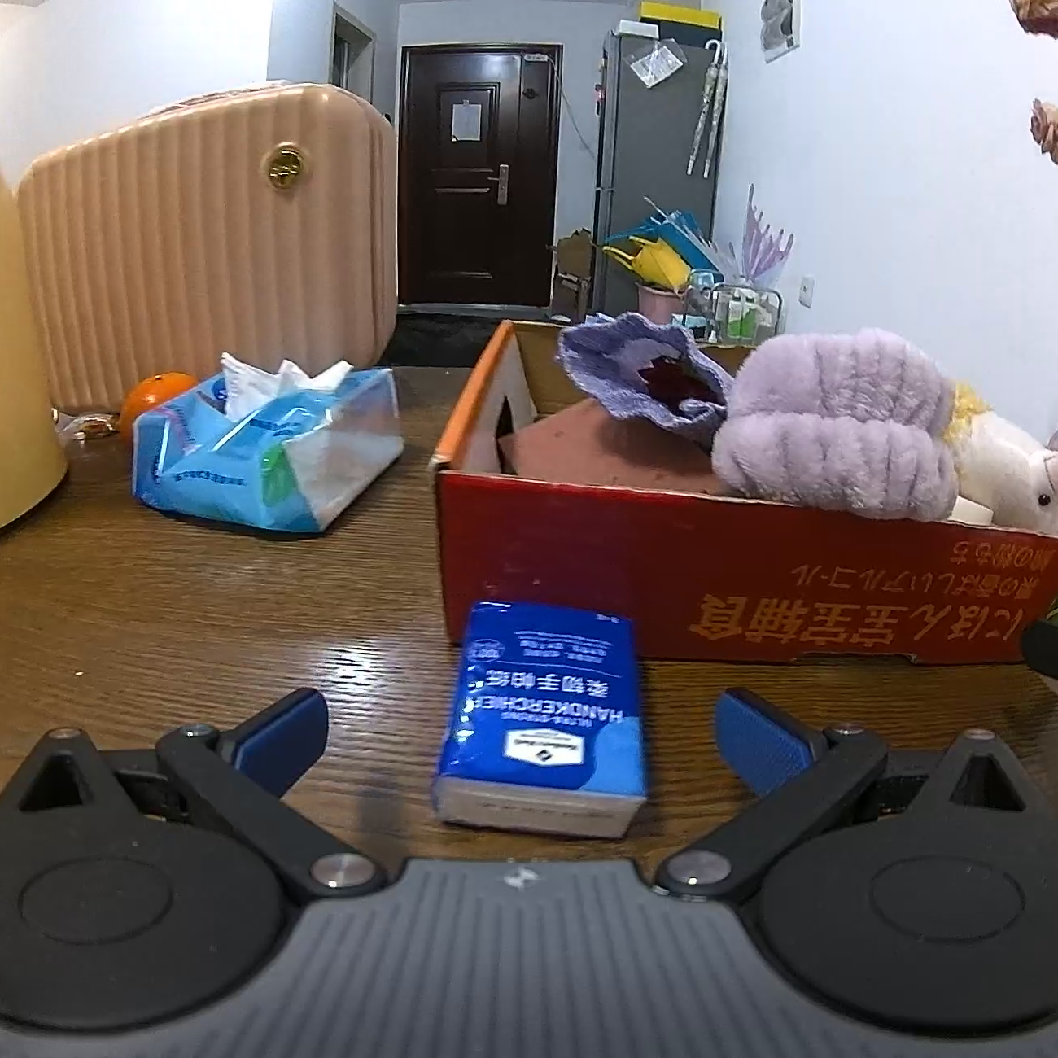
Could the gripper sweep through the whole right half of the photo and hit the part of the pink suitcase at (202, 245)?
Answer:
no
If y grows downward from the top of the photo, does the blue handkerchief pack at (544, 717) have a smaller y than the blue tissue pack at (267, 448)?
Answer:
no
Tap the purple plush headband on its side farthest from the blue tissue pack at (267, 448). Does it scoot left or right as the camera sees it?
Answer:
left
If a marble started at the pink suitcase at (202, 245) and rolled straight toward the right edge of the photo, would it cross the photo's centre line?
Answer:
yes
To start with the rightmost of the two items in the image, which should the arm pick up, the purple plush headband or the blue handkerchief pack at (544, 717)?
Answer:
the purple plush headband
